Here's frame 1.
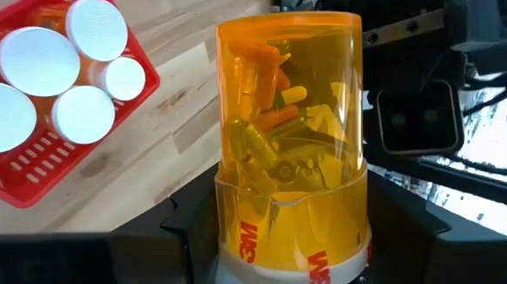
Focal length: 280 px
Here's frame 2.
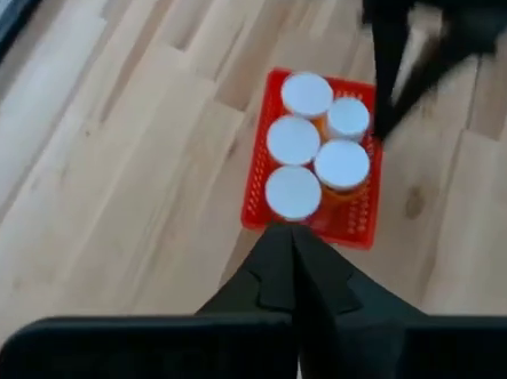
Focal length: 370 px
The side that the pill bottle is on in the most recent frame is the right.
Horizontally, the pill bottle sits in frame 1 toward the left.
